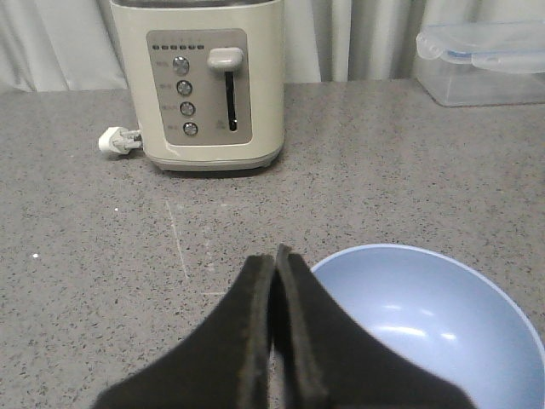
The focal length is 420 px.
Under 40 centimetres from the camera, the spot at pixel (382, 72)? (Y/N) N.
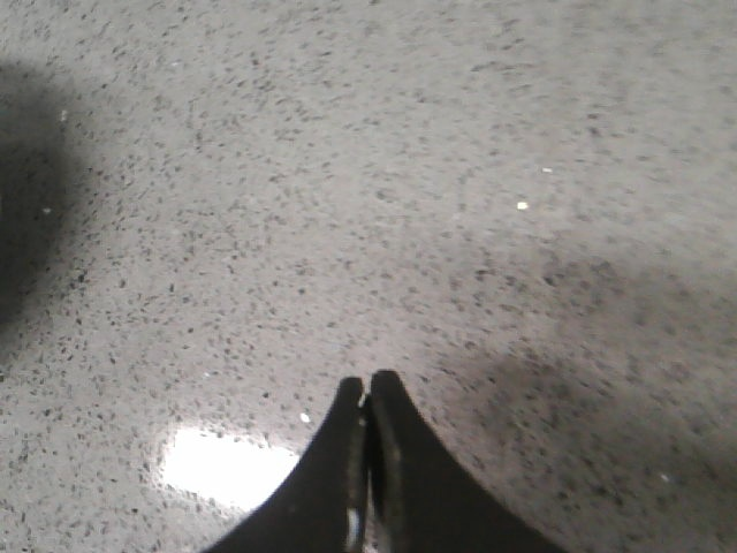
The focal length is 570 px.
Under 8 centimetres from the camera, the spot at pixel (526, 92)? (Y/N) N.
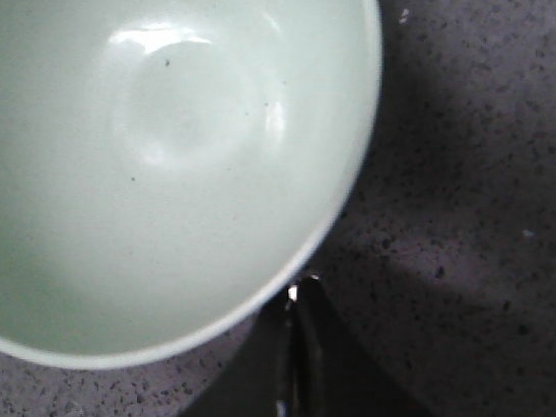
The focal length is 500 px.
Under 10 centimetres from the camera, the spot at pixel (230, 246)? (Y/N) N.
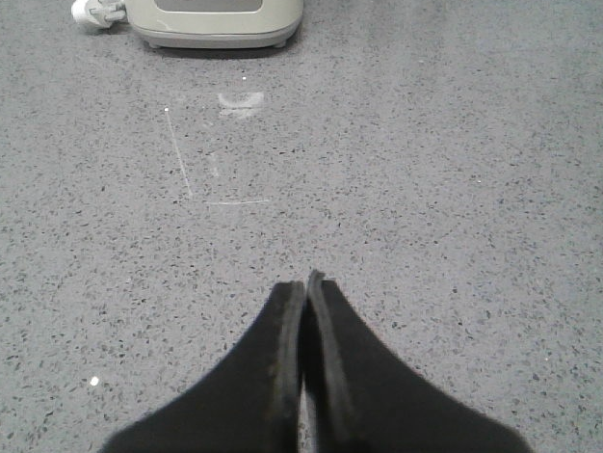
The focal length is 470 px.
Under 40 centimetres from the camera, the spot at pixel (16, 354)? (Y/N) Y.
